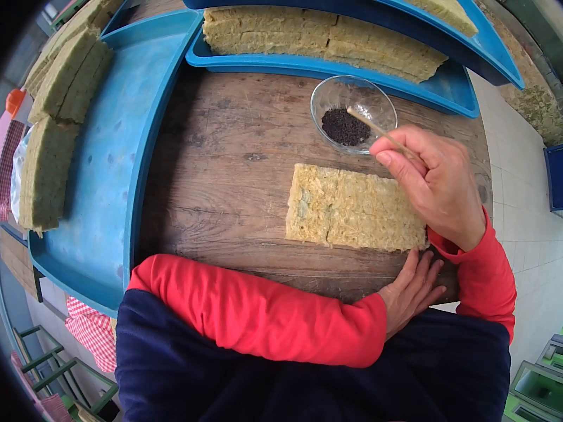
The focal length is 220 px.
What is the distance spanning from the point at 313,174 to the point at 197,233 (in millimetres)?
134

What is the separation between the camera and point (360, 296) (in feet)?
0.711

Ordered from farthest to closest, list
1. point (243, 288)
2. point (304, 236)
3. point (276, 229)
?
1. point (276, 229)
2. point (304, 236)
3. point (243, 288)

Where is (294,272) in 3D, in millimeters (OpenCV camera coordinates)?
(13, 64, 217)

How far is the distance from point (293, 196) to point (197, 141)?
13.0 centimetres

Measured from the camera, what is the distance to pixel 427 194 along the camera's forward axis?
137mm

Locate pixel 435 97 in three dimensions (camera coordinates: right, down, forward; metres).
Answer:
(0.186, -0.145, 0.189)

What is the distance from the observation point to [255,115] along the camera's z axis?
23.0cm

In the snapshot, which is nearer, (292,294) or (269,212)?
(292,294)

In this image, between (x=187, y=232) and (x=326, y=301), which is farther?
(x=187, y=232)

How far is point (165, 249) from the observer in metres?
0.215

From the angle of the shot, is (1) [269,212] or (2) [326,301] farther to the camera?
(1) [269,212]

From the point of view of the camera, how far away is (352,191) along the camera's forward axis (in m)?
0.204

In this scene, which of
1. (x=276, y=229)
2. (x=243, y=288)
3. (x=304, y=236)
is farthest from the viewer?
(x=276, y=229)

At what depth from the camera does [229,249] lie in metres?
0.217

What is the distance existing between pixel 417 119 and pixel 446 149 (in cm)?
16.4

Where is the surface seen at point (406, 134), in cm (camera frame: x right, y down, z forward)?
(9.1, -5.8, 13.3)

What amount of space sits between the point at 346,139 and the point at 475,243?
16.9 cm

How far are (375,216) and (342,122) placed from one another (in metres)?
0.112

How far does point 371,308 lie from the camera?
0.557ft

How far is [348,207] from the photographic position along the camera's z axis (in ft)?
0.668

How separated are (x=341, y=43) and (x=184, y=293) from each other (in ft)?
1.016

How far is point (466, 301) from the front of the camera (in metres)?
0.176
